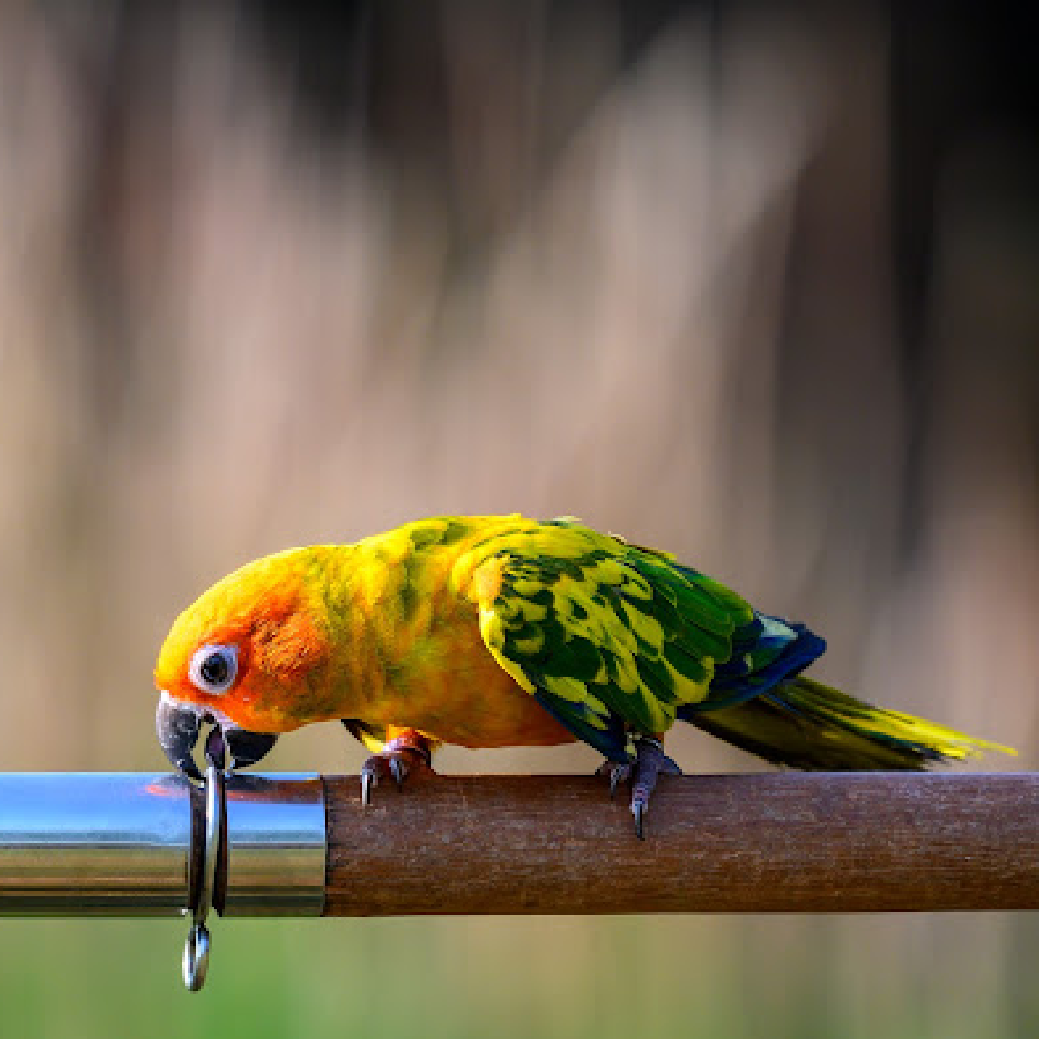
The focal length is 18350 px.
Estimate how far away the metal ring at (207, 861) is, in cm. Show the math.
Endpoints: (220, 736), (190, 992)
Actual size ≈ 6.1 cm
Size in pixels = √((220 − 190)² + (992 − 736)²) = 258 px
Distance = focal length × actual size / size in pixels = 18350 × 6.1 / 258 = 433.9 cm
